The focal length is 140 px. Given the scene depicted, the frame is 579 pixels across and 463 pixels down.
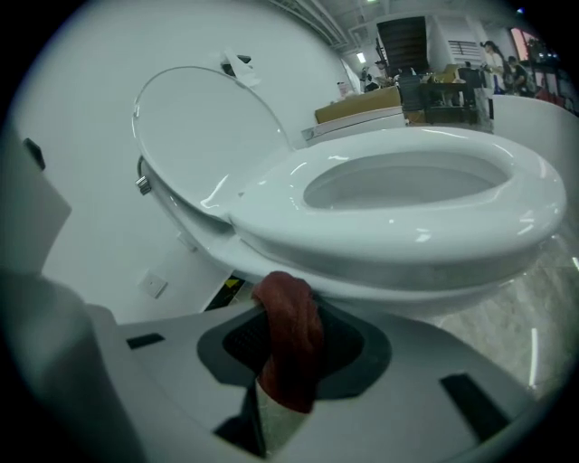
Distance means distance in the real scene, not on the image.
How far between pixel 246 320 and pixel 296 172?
0.268 m

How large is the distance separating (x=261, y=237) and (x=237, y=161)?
0.783 ft

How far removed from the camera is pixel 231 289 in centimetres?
64.2

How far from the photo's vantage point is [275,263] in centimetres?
12.5

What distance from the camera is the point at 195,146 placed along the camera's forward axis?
0.206 metres

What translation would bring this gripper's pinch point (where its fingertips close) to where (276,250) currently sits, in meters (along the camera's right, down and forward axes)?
(-0.008, -0.036, 0.004)

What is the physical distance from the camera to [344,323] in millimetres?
65

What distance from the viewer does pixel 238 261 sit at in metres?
0.163

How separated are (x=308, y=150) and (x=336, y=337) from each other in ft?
1.198

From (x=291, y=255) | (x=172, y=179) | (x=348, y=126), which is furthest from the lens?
(x=348, y=126)

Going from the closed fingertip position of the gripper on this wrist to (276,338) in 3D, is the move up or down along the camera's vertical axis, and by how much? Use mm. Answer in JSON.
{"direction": "down", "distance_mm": 22}

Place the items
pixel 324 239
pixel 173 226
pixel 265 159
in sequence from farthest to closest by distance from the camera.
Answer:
1. pixel 173 226
2. pixel 265 159
3. pixel 324 239

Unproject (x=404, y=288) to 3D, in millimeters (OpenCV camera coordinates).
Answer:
(63, 33, 62)

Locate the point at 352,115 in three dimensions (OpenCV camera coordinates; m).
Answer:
(0.333, -0.668, 0.623)

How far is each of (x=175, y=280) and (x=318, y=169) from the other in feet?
2.212

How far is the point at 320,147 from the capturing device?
306mm

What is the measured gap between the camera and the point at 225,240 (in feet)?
0.718

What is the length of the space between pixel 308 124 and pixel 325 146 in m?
1.159

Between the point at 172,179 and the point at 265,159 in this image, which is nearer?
the point at 172,179

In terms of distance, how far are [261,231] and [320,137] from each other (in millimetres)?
964

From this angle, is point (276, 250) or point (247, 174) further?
point (247, 174)

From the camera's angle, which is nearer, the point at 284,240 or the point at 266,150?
the point at 284,240

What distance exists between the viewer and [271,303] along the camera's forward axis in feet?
0.263

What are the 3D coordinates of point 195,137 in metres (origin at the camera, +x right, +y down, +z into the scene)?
(-0.199, -0.186, 0.206)

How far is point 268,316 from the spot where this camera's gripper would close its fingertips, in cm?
2.9

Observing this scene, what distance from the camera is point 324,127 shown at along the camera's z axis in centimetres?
74.8

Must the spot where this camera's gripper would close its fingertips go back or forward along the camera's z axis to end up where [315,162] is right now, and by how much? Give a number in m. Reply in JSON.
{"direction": "forward", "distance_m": 0.180}
